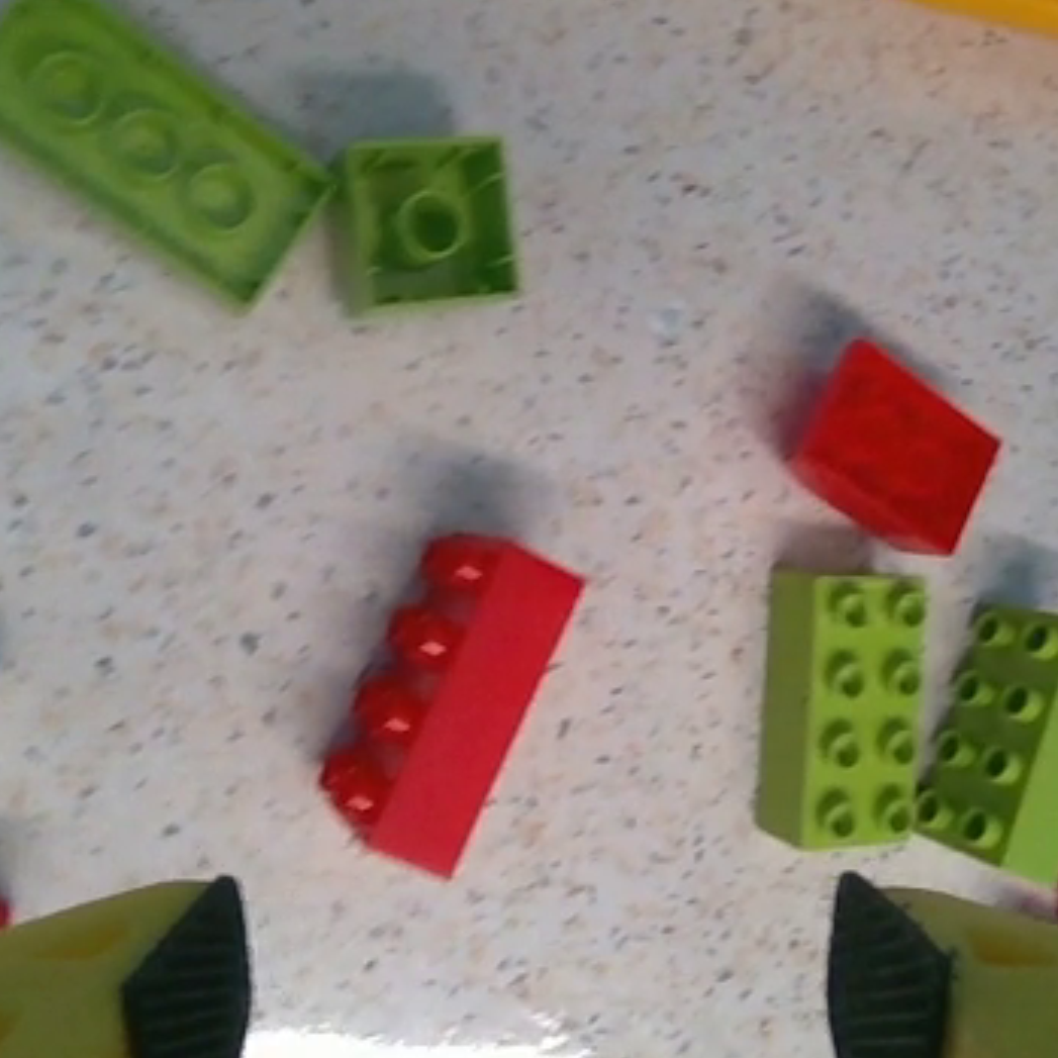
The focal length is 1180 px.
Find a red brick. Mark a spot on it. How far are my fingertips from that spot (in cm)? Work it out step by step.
Where the fingertips would meet: pixel (540, 944), depth ≈ 9.3 cm
Red brick: pixel (456, 695), depth ≈ 22.3 cm
Ahead = object depth − fingertip depth = 22.3 − 9.3 = 13.0 cm
Right of the fingertips ≈ -1.4 cm
Down from the fingertips ≈ 0.1 cm
Total distance = √(ahead² + right² + down²) = √(13.0² + (-1.4)² + 0.1²) = 13.1 cm
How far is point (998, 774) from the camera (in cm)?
28.4
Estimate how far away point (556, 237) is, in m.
0.260
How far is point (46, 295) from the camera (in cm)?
22.1
